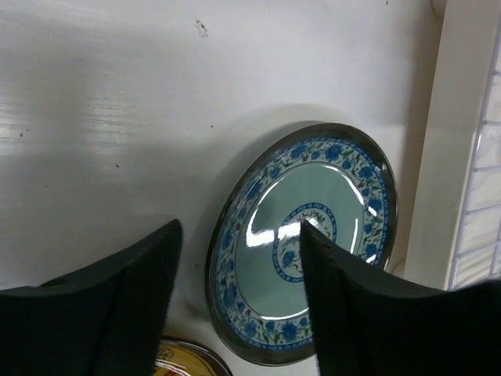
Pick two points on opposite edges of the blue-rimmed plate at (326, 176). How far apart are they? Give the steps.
True size ~ 14.4 cm
Opposite edges: (220, 335), (376, 145)
Size in the image = sqrt((376 - 220)**2 + (335 - 145)**2) = 246 px
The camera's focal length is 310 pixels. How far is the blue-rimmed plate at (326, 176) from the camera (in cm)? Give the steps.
Distance = focal length * true size / size in the image = 310 * 14.4 / 246 = 18.1 cm
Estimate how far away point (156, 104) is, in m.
0.13
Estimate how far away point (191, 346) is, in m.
0.15
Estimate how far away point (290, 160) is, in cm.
17.1
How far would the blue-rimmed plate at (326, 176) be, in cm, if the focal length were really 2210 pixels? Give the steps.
Distance = focal length * true size / size in the image = 2210 * 14.4 / 246 = 129.4 cm
